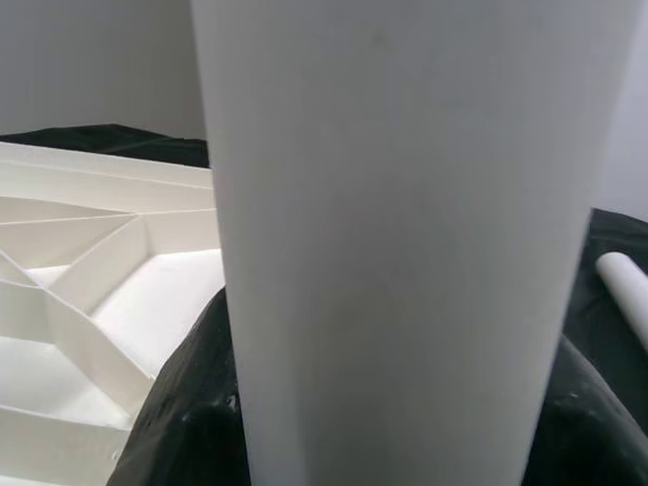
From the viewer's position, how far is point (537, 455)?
0.202 ft

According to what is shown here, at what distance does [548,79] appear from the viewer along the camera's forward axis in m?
0.046

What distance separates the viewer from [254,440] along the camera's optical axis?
6.0 centimetres

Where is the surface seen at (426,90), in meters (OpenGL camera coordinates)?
(0.011, 0.016, -0.044)

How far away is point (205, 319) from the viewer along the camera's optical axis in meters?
0.070

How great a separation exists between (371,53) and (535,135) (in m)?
0.021

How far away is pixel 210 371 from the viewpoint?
61 millimetres

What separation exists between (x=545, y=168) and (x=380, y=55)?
2.3 centimetres

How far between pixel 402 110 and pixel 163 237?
0.269 meters

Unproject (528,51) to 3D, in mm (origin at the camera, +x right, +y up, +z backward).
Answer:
(21, 20, -44)

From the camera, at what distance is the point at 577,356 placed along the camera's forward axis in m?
0.066

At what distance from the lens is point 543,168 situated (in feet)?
0.160

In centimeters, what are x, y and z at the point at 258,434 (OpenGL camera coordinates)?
(-0.9, -2.7, -6.0)

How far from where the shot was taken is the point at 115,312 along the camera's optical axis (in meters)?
0.222

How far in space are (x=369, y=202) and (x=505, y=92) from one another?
0.73 inches

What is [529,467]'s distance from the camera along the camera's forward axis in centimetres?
6.2
